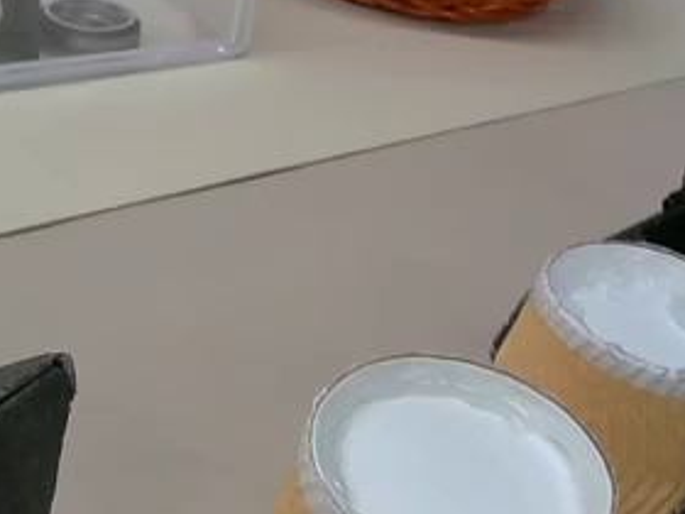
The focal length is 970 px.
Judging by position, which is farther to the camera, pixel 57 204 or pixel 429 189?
pixel 429 189

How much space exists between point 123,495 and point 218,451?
31 millimetres

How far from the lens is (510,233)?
39.5 cm

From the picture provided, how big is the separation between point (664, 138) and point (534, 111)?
6.8 centimetres

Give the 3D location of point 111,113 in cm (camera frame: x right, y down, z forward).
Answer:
(-10.2, -6.3, 42.9)

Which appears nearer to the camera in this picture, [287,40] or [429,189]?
[429,189]

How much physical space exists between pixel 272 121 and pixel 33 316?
0.589 ft

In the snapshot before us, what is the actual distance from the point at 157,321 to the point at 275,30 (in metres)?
0.27

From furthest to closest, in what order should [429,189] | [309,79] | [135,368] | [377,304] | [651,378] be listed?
[309,79] > [429,189] > [377,304] > [135,368] > [651,378]

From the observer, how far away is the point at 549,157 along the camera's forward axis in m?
0.46

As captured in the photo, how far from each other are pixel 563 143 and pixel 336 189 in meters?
0.14

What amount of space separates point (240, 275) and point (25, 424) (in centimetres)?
25.5

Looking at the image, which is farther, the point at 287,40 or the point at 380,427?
the point at 287,40

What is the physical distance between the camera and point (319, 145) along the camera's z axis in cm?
43.5

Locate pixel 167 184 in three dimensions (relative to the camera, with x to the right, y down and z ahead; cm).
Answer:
(-6.9, -2.8, 38.4)

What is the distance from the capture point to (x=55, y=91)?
1.439 feet

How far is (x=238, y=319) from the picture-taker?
1.041ft

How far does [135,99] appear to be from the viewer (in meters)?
0.44

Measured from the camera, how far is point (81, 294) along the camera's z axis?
315mm

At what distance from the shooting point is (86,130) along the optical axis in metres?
0.41

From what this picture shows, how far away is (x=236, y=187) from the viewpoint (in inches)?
15.44

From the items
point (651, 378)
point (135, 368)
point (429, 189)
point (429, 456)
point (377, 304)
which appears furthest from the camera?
point (429, 189)

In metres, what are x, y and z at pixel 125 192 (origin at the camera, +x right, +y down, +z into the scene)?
(-0.084, -0.025, 0.374)
